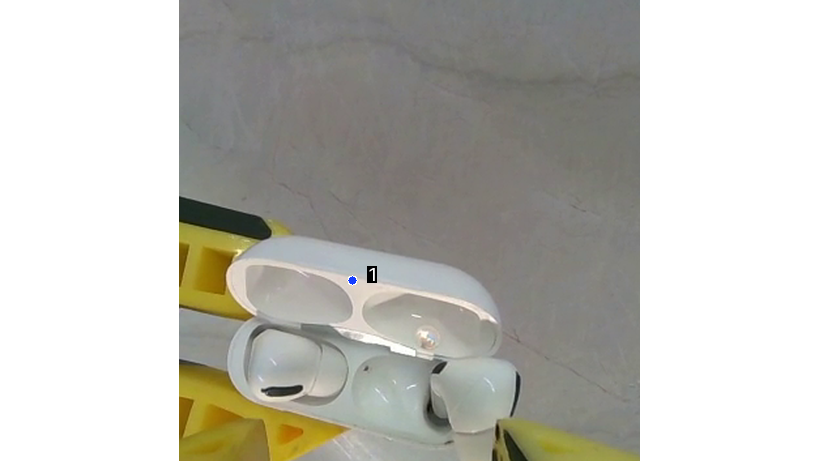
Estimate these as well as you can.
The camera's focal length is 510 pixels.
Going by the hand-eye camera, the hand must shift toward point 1 up.
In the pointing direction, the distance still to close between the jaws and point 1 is 2.2 cm.
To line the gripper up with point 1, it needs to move 0.5 cm to the left.
